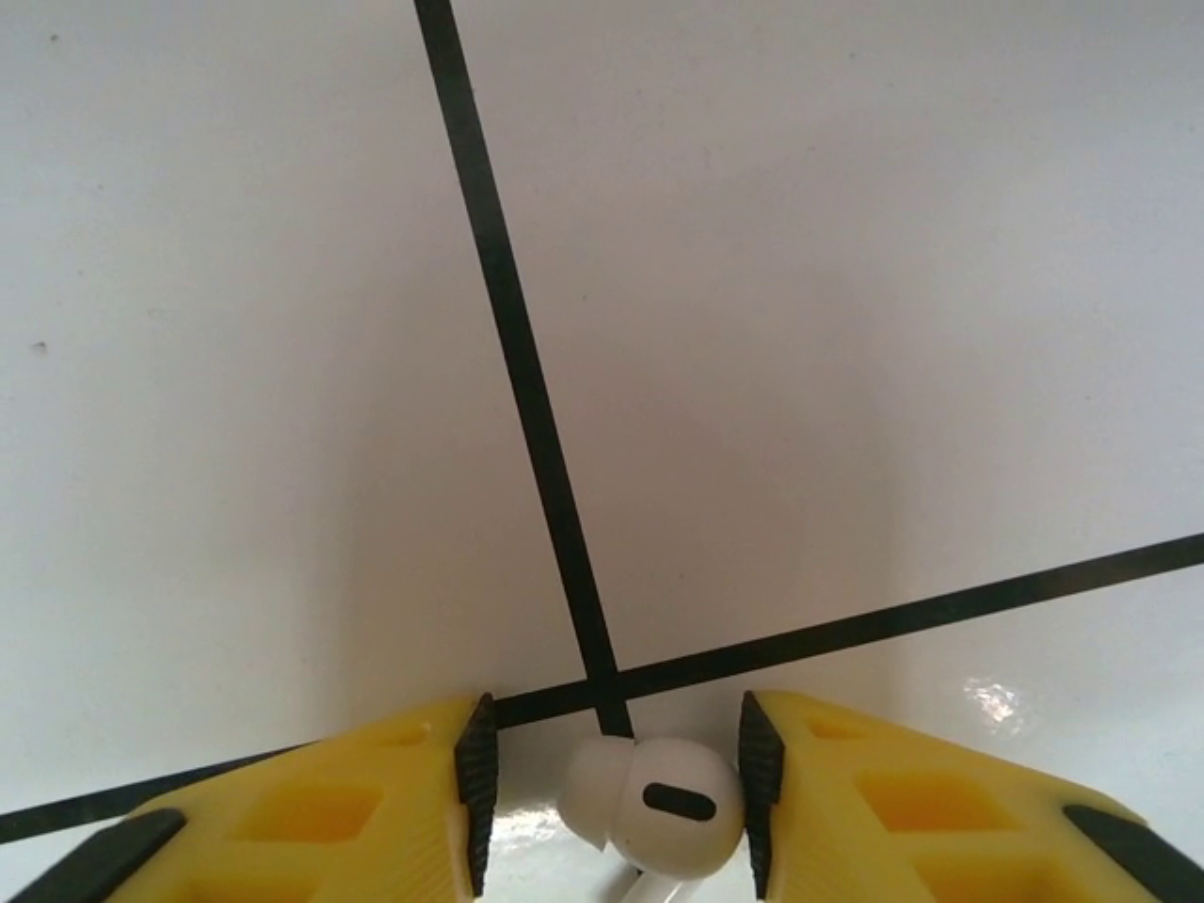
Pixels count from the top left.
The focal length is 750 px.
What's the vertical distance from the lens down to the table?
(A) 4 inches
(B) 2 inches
A
